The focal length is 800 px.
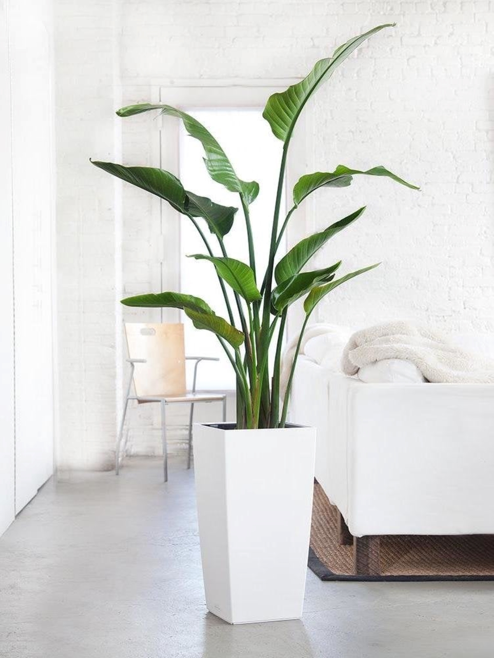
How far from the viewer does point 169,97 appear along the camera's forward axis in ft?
16.1

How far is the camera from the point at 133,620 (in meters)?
2.13

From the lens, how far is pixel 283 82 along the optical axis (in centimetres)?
491

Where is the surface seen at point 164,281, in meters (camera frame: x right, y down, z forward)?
(-0.51, -0.29, 4.95)

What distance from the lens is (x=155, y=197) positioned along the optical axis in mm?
4910

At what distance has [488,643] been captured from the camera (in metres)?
1.96

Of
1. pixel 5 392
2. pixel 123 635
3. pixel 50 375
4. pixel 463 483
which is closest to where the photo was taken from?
pixel 123 635

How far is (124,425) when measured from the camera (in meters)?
4.84

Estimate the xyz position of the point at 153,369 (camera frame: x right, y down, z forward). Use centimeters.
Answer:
(-53, 23, 449)

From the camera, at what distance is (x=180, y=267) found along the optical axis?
16.3 feet

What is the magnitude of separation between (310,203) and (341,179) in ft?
8.81

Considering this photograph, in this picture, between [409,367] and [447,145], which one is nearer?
[409,367]

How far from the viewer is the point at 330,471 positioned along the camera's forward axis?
2.86 m

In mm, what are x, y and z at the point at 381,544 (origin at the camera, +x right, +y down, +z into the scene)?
(487, 780, 2887)

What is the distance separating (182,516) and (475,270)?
2.57 m

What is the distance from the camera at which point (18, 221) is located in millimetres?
3459

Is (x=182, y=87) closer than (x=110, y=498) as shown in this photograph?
No

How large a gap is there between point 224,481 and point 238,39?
139 inches

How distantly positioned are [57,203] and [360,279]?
1862 millimetres

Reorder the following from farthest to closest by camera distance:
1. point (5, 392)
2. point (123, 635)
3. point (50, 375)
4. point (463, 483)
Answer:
point (50, 375), point (5, 392), point (463, 483), point (123, 635)

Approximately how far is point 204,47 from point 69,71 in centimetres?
95

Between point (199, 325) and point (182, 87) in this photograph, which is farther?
point (182, 87)

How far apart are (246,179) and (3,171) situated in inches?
84.7
